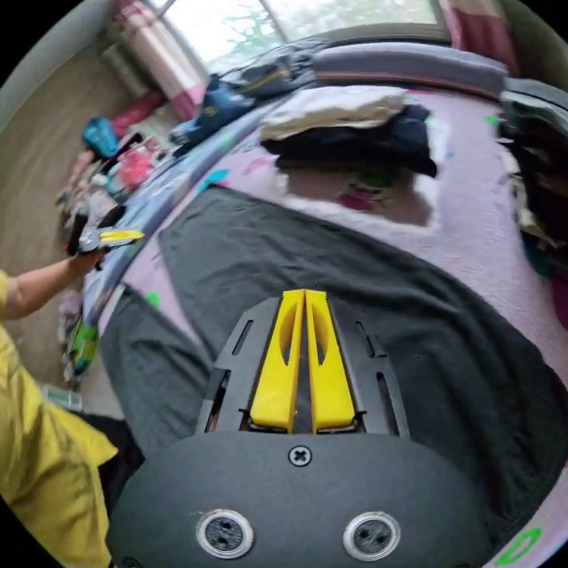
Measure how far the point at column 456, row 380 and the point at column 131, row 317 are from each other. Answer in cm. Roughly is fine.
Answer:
75 cm.
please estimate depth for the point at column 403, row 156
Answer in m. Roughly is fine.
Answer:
0.27 m.
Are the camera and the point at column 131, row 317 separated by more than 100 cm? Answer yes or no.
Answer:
No.
